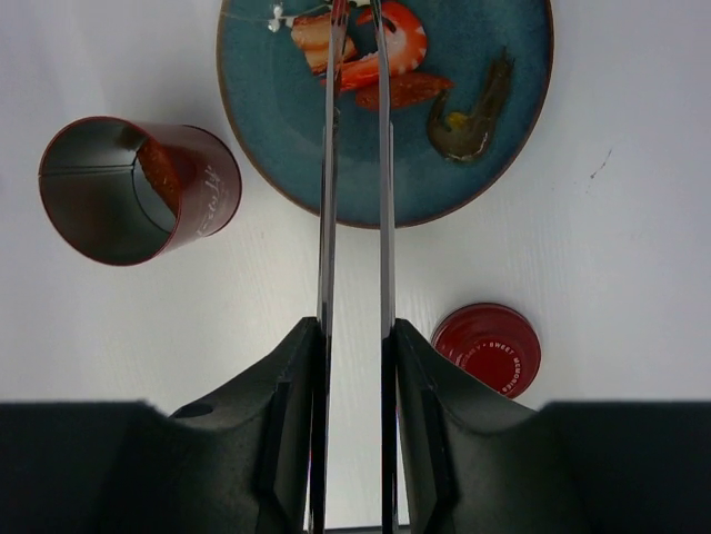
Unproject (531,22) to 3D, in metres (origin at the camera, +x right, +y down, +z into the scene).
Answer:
(0.107, -0.154, 0.267)

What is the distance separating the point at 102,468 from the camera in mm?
32

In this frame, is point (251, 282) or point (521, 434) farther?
point (251, 282)

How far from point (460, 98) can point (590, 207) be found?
0.409 feet

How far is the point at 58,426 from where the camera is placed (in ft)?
0.109

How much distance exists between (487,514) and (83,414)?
46 millimetres

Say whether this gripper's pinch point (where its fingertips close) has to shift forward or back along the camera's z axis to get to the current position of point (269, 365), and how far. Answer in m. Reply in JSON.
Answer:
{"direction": "back", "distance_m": 0.048}

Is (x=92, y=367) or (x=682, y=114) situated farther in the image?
(x=92, y=367)

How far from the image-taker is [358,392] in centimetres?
37.1

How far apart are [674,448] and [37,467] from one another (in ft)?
0.154

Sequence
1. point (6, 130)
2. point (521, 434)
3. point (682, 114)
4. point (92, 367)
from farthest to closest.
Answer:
point (92, 367) > point (6, 130) > point (682, 114) > point (521, 434)

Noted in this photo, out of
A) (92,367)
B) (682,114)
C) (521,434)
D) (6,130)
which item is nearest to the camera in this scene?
(521,434)

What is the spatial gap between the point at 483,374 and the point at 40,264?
0.376 meters

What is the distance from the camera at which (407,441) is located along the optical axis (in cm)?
10.8

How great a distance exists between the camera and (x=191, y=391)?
0.385 m

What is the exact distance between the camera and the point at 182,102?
32.2cm

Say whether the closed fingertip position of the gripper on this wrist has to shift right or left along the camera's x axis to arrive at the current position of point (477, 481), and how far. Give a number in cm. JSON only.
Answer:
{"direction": "right", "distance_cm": 1.7}

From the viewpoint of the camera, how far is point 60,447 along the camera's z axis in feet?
0.106

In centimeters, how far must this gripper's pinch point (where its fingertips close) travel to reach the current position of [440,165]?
18.9

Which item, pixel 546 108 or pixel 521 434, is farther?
pixel 546 108

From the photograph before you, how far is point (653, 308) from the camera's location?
1.086 ft

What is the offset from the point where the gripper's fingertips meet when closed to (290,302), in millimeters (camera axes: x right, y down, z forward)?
(-55, 5, 206)

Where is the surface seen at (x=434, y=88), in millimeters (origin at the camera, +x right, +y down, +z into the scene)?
(49, -120, 284)

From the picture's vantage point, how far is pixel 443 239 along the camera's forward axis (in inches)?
13.04

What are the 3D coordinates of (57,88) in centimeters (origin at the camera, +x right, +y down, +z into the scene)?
(-23.0, -13.9, 32.7)

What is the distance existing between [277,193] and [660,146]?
27.7 cm

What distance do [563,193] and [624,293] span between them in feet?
0.304
